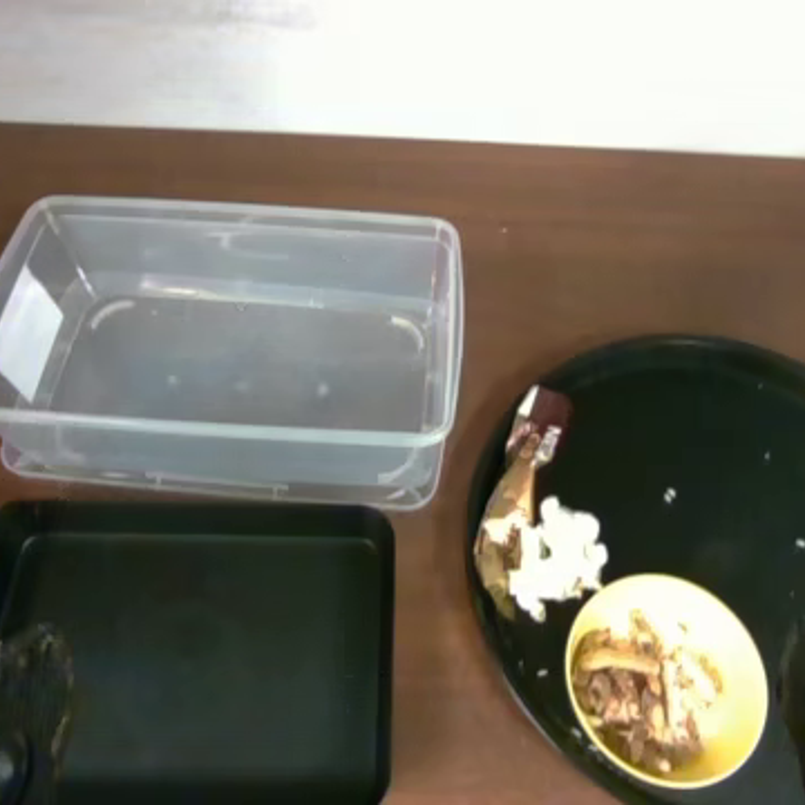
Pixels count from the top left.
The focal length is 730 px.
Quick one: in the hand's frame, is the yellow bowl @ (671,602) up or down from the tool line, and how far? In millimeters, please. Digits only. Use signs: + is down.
+242
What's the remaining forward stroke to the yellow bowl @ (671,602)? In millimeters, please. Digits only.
286
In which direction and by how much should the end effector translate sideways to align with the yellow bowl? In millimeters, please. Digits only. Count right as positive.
+151
